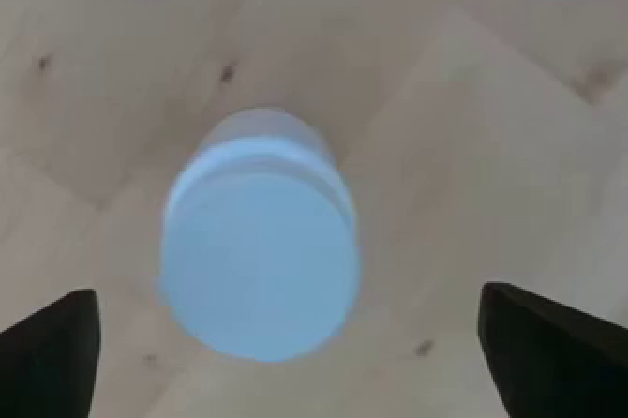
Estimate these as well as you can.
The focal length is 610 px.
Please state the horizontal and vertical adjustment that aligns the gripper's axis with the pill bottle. Left by 5 mm; up by 13 mm
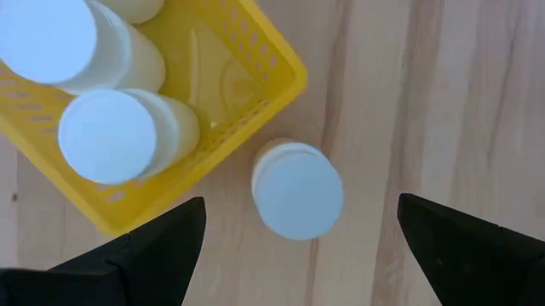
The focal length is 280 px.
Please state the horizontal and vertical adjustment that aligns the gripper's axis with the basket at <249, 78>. Left by 27 mm; up by 42 mm
